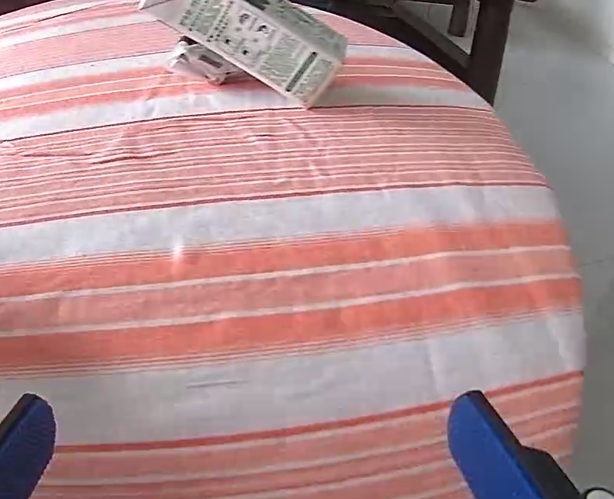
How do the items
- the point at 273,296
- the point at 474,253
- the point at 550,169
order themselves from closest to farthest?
the point at 273,296 < the point at 474,253 < the point at 550,169

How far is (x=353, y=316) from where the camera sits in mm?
175

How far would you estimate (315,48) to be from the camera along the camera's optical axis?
0.827ft

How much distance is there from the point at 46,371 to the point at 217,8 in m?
0.207

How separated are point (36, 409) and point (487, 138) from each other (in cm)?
27.7

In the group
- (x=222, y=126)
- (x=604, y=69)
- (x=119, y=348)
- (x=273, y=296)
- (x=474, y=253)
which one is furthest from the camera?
(x=604, y=69)

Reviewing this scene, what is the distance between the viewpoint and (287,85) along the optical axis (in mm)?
269

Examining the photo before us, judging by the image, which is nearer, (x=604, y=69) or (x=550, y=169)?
(x=550, y=169)

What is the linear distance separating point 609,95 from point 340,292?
6.979 feet

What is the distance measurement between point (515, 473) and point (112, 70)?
1.133ft

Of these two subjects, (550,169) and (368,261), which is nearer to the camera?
(368,261)

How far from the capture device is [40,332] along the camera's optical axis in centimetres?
15.4

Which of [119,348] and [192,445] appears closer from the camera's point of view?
[192,445]

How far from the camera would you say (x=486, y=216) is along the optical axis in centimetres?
22.4

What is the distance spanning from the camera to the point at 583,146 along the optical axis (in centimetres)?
130.9

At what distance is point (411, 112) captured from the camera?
29.1cm

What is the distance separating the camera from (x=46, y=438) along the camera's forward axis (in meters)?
0.098

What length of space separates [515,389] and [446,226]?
0.276ft

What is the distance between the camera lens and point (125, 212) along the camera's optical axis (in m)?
0.204

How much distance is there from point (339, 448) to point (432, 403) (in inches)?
1.43

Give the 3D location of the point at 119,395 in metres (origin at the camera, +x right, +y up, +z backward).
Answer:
(-0.060, -0.047, -0.141)

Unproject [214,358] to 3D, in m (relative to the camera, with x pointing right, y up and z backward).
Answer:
(-0.031, -0.037, -0.156)

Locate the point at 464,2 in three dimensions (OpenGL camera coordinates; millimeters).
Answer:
(677, 1013, -1714)
